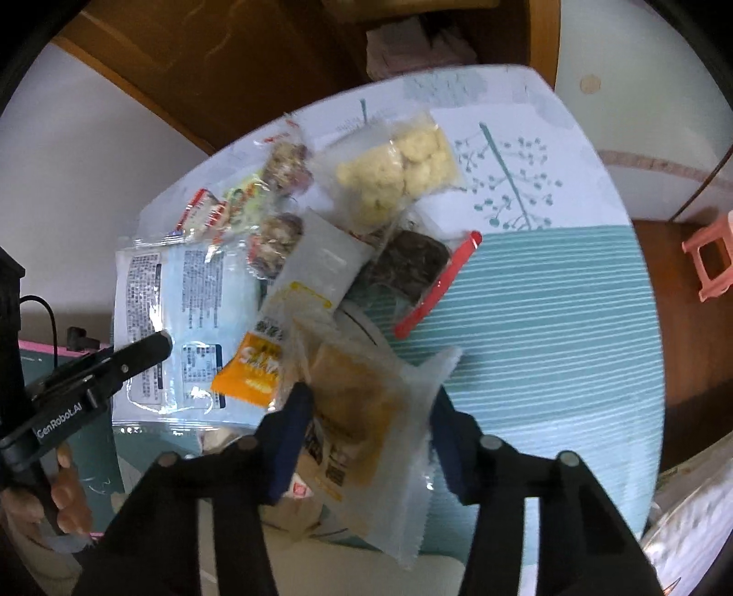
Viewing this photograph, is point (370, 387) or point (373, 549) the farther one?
point (373, 549)

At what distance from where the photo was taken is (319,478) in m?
0.11

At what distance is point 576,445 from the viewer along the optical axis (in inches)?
4.75

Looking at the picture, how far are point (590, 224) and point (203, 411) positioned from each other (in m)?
0.30

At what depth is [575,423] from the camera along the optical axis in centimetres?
12.4

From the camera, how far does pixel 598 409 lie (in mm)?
120

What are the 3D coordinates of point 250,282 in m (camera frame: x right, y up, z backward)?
(-0.080, 0.023, -0.180)

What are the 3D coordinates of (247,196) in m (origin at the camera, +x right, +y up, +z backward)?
(-0.108, 0.107, -0.219)

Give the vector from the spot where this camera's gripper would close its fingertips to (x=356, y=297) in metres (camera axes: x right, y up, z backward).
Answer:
(-0.009, 0.049, -0.054)

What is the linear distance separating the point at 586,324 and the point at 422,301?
0.346ft

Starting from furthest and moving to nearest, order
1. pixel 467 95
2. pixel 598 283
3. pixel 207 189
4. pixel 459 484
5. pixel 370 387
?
pixel 207 189
pixel 467 95
pixel 598 283
pixel 370 387
pixel 459 484

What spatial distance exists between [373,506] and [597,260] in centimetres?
19.1

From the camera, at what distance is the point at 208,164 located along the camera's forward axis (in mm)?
292

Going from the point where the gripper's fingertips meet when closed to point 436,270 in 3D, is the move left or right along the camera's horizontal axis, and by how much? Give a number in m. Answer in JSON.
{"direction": "right", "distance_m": 0.037}

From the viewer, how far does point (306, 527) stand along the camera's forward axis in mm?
154

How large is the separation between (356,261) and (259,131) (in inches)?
9.67

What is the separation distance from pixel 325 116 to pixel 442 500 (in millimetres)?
345

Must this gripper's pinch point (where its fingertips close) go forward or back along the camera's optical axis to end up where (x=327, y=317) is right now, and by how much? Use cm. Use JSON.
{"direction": "forward", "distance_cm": 3.5}

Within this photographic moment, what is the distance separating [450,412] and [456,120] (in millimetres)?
223

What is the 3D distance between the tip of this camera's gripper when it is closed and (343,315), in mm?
68

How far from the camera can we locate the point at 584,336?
132mm

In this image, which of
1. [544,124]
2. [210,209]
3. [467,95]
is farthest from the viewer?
[210,209]

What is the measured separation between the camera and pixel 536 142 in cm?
15.9

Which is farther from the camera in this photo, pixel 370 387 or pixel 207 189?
pixel 207 189

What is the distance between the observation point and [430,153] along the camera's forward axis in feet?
0.45

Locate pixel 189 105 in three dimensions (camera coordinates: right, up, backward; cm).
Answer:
(-77.2, 91.1, -76.5)

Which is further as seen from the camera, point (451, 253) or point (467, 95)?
point (467, 95)
